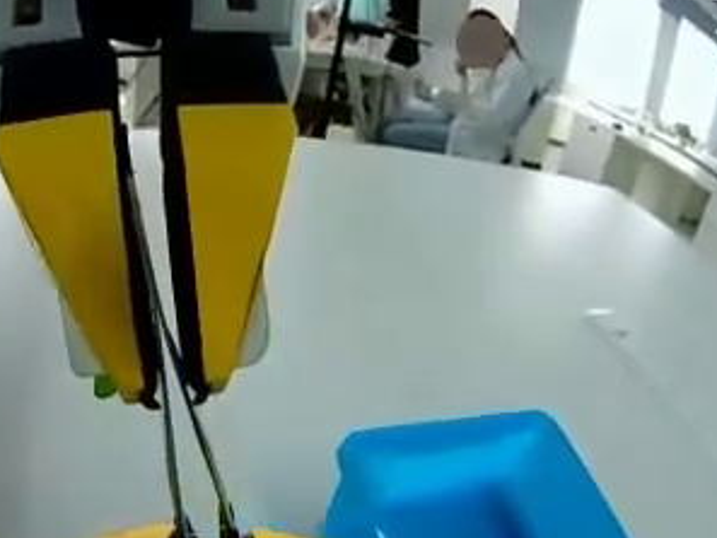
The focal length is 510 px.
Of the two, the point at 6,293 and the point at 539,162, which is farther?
the point at 539,162

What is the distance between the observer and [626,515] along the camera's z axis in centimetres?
26.6

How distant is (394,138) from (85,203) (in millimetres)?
2313

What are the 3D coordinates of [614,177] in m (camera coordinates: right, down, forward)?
(1.599, -0.558, 2.819)

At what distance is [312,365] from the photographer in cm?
31.4

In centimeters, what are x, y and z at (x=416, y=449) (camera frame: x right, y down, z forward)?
(2.9, 7.9, 21.7)

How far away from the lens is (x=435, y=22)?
13.271ft

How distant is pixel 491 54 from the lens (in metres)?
2.017

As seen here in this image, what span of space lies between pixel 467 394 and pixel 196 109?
0.943 feet

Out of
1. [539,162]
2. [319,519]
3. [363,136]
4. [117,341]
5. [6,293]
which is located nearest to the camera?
[117,341]

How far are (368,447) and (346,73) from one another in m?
2.161

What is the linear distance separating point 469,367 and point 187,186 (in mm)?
310

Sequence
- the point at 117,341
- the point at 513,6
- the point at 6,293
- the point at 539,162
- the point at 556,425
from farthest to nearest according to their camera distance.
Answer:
the point at 539,162 → the point at 513,6 → the point at 6,293 → the point at 556,425 → the point at 117,341

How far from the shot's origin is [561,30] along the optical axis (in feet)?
12.463

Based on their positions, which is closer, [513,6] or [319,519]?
[319,519]

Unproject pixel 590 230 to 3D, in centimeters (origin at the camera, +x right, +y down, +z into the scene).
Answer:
(36.4, -6.2, 73.4)

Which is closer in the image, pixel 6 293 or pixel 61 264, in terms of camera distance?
pixel 61 264

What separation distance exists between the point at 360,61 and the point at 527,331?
1.938 m

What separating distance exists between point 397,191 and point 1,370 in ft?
1.647

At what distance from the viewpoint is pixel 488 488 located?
25.3 centimetres

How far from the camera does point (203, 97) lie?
83mm

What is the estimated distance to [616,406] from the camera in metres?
0.362

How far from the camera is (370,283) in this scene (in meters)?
0.420
